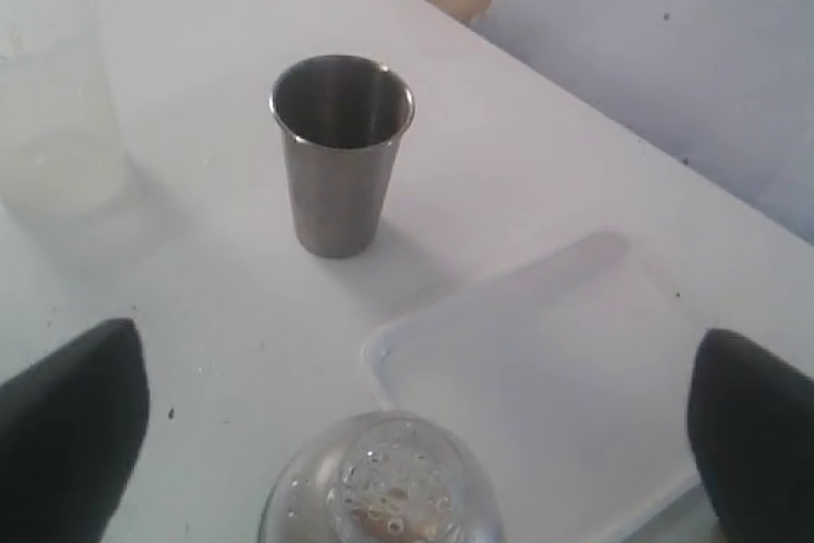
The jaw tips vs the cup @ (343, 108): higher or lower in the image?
lower

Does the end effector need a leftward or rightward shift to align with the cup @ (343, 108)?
left

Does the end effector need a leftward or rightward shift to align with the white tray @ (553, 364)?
right

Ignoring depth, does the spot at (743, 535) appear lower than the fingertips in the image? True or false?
true

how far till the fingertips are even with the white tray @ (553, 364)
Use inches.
12.1

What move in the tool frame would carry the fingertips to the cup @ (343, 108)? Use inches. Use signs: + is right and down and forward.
[-1.8, 1.4, 14.7]

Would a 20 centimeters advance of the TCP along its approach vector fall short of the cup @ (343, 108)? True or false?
true

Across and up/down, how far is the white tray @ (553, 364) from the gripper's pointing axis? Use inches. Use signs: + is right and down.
[3.7, 7.5]

